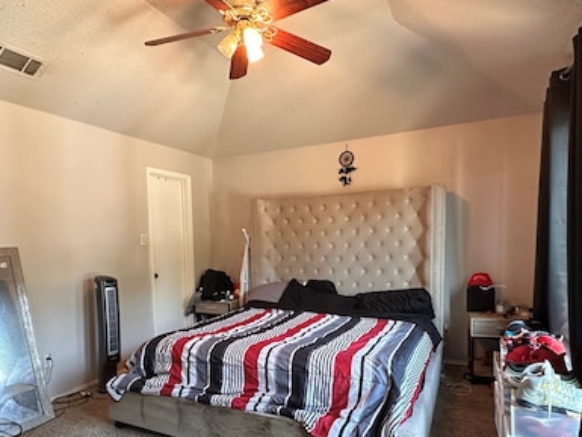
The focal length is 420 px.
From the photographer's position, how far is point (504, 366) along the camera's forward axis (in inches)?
96.7

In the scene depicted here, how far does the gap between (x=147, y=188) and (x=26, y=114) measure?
1.38m

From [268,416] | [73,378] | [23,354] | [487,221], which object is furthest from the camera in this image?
[487,221]

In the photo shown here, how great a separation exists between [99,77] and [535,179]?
157 inches

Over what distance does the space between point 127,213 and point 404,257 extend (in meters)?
2.88

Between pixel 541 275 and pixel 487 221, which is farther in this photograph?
pixel 487 221

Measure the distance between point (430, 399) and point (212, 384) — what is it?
142cm

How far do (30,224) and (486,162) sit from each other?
4.21 meters

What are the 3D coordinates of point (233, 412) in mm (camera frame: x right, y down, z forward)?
(-354, 1190, 2392)

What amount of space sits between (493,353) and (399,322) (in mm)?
1054

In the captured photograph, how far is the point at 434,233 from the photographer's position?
4.17 metres

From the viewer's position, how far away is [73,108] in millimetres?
3668

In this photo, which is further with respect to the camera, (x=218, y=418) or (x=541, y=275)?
(x=541, y=275)

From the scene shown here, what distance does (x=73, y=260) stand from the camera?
12.1 feet

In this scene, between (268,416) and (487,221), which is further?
(487,221)

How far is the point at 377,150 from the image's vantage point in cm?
472

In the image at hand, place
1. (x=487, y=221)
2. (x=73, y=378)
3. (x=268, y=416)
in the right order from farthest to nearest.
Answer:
1. (x=487, y=221)
2. (x=73, y=378)
3. (x=268, y=416)

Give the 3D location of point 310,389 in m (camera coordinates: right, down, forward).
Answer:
(0.11, 0.99, 2.29)

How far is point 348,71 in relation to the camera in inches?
158

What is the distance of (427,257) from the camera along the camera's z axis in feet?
13.7

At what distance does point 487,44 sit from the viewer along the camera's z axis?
3.15 metres

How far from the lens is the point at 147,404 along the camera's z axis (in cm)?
266

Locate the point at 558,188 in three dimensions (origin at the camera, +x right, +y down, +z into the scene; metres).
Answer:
(1.91, -0.19, 3.15)
